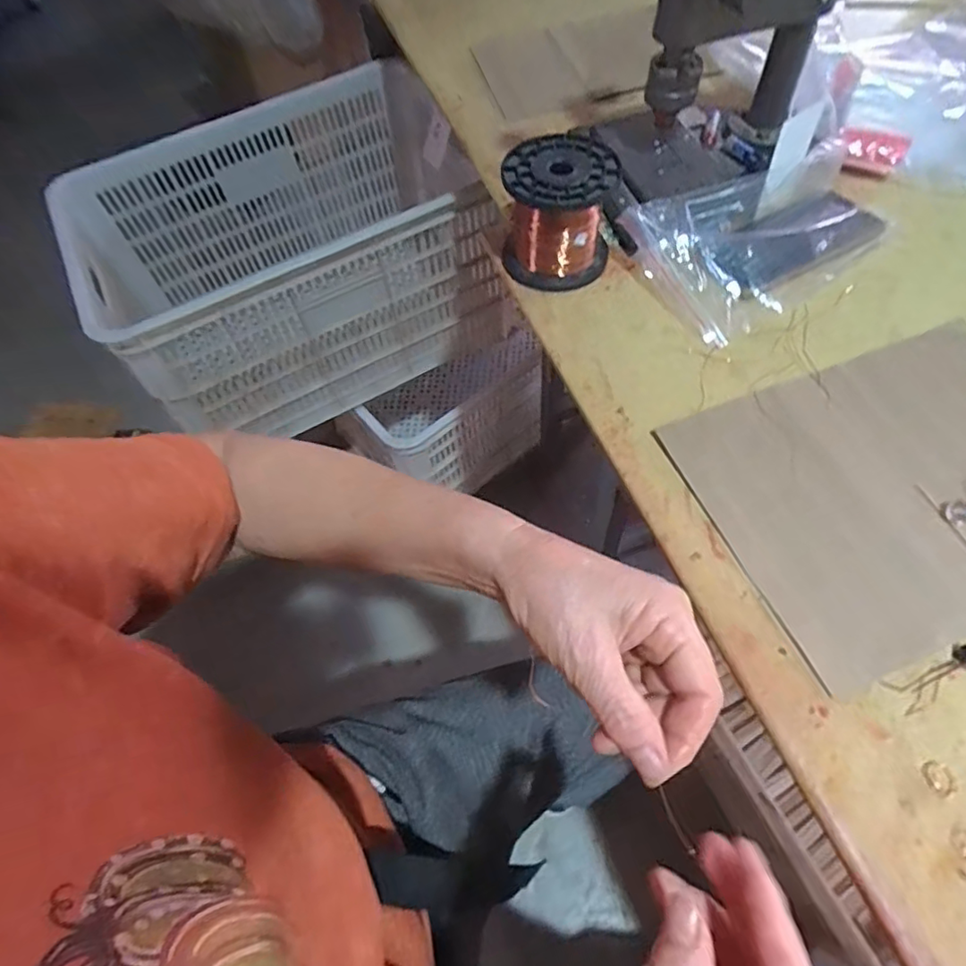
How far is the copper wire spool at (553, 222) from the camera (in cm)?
51.0
